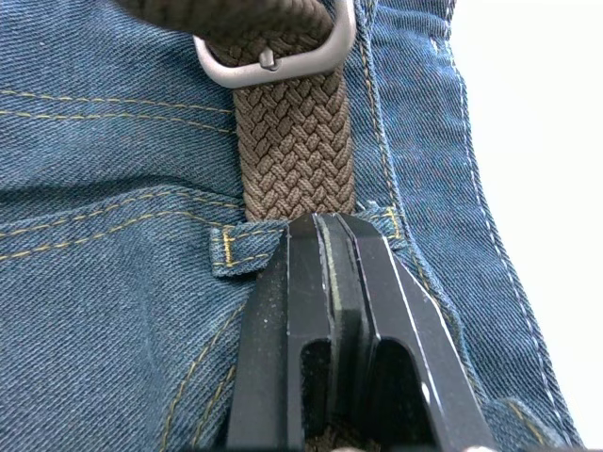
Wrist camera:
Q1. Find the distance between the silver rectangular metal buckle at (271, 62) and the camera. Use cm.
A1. 8.7 centimetres

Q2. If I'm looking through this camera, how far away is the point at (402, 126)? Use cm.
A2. 11.7 centimetres

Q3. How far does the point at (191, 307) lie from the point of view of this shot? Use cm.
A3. 8.4 centimetres

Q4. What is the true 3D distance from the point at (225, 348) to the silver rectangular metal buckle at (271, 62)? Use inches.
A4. 2.5 inches

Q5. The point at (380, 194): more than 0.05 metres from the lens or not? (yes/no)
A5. yes

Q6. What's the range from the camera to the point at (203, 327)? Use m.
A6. 0.077 metres

